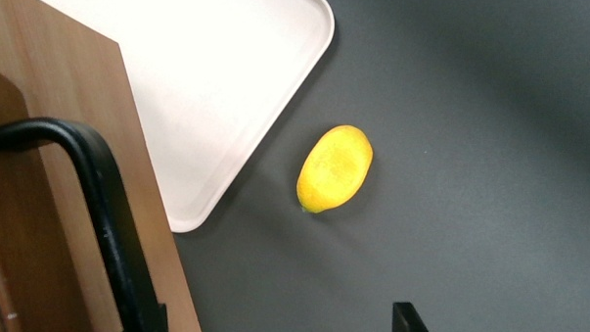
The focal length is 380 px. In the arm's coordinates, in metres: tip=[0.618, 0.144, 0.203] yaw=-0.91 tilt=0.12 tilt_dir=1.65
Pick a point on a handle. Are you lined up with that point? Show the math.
Handle: at (111, 238)
Spot straight below the gripper: (313, 219)
Offset right in the image ≈ -0.039 m
Offset up in the image ≈ 0.041 m (measured in the arm's xy plane; from this camera angle, the point appears below the landing spot)
Image right, in the arm's axes = (cos(yaw), sin(yaw)) = (cos(-0.91), sin(-0.91)) = (0.614, -0.790)
Image up, in the arm's axes = (-sin(yaw), cos(yaw)) = (0.790, 0.614)
Move = offset right × image right + offset up × image up = -0.039 × (0.614, -0.790) + 0.041 × (0.790, 0.614) = (0.008, 0.056) m
New position = tip + move = (0.618, 0.144) + (0.008, 0.056) = (0.626, 0.200) m
Distance to move = √(0.008² + 0.056²) = 0.057 m
Lined up (within 0.02 m)? 0.057 ≥ 0.02, so no
